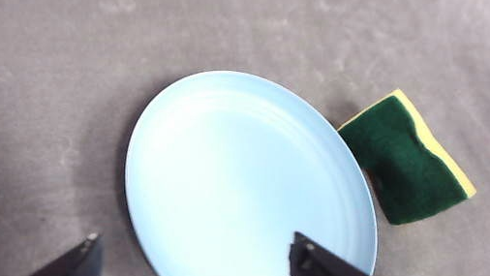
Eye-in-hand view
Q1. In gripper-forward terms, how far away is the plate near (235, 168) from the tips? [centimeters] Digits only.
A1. 20

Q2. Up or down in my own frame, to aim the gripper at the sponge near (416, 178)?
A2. down

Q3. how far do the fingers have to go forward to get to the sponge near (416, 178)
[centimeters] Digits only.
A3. 22

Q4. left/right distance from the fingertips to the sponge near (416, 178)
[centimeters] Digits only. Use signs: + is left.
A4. -18

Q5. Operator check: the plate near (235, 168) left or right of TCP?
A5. right

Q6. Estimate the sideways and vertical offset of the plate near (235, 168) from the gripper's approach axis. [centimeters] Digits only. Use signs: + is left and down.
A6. (-3, 5)

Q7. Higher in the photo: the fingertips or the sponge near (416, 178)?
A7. the sponge near (416, 178)

